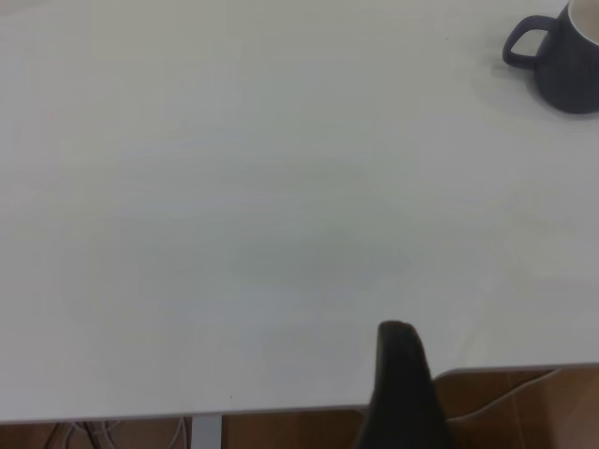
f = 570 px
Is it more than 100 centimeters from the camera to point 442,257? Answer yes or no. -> No
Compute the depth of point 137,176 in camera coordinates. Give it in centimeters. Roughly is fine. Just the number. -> 54
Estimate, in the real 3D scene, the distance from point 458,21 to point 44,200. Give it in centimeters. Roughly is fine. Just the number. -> 45
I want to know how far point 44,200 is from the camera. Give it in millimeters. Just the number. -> 527
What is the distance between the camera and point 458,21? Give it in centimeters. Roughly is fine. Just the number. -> 61
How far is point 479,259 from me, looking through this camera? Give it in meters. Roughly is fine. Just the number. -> 0.49
